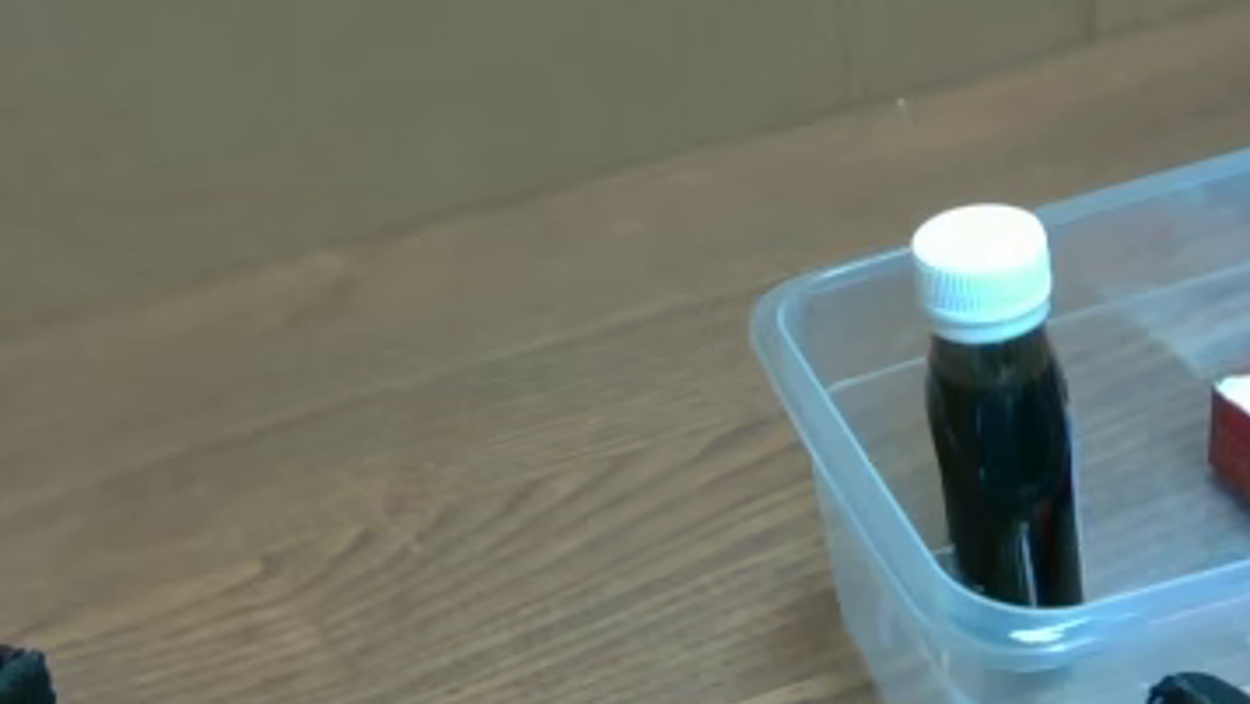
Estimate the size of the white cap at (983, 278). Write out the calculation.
Real size ≈ 3.3 cm
Endpoints: (974, 204), (992, 340)
Apparent size = √((992 - 974)² + (340 - 204)²) = 137 px
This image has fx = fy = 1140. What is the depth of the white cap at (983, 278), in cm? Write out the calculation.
Distance = focal length × real size / apparent size = 1140 × 3.3 / 137 = 27.5 cm
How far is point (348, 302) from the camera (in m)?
0.561
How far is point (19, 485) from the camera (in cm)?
48.0
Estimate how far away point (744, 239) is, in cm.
53.2
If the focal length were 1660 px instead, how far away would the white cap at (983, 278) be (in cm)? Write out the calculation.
Distance = focal length × real size / apparent size = 1660 × 3.3 / 137 = 40.0 cm
